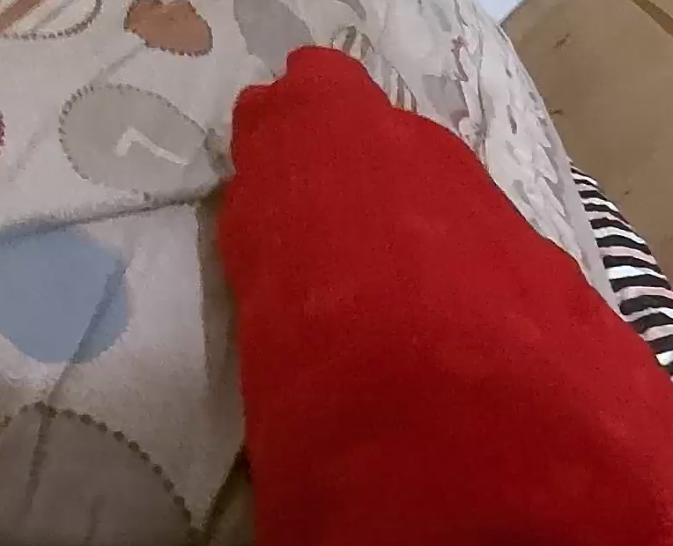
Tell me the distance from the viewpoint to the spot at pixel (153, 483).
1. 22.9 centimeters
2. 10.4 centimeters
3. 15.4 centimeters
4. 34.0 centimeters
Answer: 3
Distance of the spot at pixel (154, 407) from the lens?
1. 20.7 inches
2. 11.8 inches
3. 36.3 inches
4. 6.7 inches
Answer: 4
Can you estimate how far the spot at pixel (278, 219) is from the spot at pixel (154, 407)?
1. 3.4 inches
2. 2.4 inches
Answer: 2
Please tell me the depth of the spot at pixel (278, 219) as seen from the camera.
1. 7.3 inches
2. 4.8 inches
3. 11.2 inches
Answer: 1
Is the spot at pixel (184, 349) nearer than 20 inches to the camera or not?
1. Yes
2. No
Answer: 1
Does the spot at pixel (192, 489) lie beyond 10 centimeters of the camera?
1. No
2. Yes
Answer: 2
